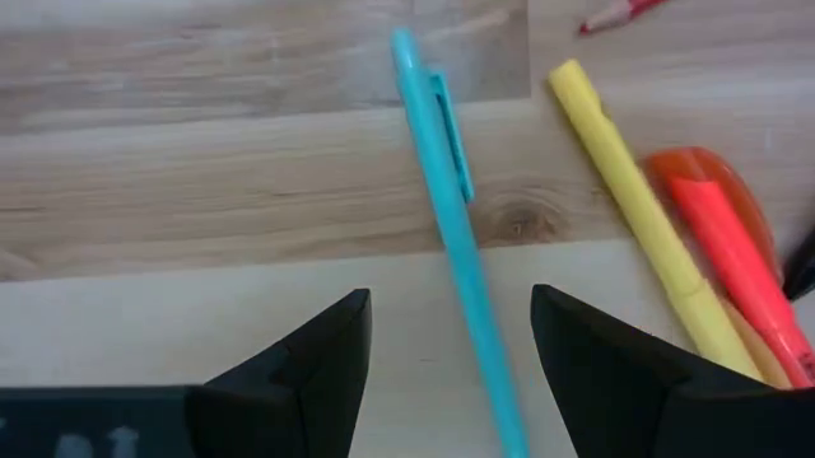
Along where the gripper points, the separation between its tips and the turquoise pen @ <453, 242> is 1.7 centimetres.
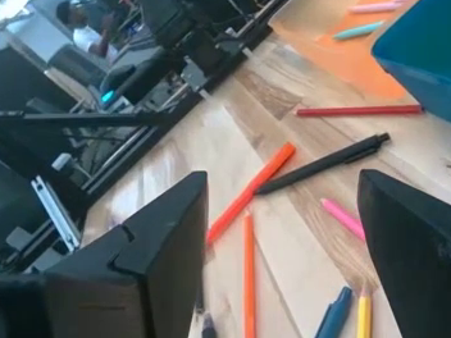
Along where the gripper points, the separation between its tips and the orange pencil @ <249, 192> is 27.0 centimetres.
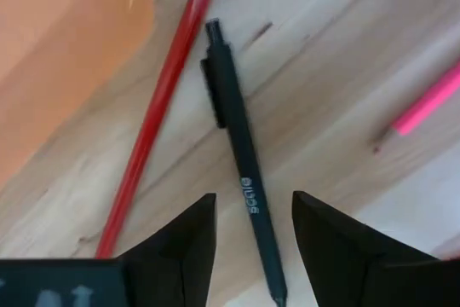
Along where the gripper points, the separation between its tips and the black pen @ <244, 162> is 1.9 centimetres.
